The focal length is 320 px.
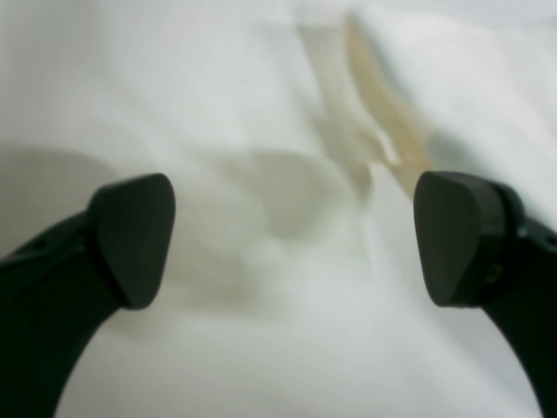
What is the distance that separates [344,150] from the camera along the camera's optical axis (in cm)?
15.9

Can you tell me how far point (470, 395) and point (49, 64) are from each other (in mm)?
263

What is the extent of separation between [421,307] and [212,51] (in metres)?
0.164

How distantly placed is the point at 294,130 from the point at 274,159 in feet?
0.059

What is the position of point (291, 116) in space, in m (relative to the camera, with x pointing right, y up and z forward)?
(0.007, 0.047, 0.160)

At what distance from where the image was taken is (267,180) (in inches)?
6.30

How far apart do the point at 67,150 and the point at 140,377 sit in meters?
0.118

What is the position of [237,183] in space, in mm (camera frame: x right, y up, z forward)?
(-20, 13, 160)

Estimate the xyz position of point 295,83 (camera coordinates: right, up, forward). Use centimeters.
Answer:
(0.9, 6.3, 16.0)

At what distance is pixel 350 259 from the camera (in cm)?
15.6

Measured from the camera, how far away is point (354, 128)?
0.158 meters

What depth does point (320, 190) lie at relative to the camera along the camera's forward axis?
0.159m

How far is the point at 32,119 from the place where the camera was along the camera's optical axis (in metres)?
0.165

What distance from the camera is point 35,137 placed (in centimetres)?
16.5

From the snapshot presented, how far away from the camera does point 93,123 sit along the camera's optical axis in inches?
6.43

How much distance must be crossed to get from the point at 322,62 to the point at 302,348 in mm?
142

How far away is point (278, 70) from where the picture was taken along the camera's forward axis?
0.526 ft

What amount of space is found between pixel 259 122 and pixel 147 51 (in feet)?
0.214
